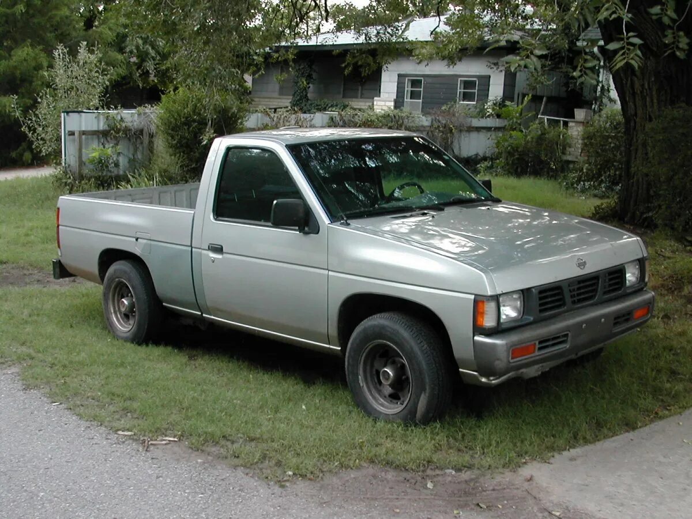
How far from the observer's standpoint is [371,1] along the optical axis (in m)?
12.4

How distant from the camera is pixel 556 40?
30.0 feet

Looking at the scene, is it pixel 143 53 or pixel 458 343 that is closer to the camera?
pixel 458 343

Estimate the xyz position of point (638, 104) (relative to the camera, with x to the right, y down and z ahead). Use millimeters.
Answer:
(3654, -1933, 10703)

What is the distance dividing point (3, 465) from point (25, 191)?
44.7 ft

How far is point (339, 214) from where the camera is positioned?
5.89 m

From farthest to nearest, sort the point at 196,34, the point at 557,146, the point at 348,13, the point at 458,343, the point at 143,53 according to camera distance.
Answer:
1. the point at 143,53
2. the point at 557,146
3. the point at 348,13
4. the point at 196,34
5. the point at 458,343

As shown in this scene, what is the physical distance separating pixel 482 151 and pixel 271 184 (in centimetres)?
1620

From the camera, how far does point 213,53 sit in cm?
896

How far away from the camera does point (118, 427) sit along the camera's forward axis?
553 cm

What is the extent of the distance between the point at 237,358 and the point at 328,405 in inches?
63.3

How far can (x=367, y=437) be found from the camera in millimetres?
5234

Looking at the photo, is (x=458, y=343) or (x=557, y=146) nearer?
(x=458, y=343)

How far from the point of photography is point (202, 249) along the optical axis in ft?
21.9

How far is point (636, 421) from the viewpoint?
220 inches

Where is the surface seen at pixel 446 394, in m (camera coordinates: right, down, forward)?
(0.61, 0.83, 5.25)

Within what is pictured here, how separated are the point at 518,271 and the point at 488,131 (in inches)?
688

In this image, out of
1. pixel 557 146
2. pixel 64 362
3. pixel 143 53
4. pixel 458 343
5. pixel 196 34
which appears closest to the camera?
pixel 458 343

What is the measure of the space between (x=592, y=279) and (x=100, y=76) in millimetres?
15438

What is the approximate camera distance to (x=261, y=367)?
22.9 ft

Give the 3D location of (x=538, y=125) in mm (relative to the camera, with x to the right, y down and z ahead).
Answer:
(4389, -3060, 19562)

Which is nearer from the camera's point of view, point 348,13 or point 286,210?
point 286,210

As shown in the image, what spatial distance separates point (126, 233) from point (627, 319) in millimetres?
4189
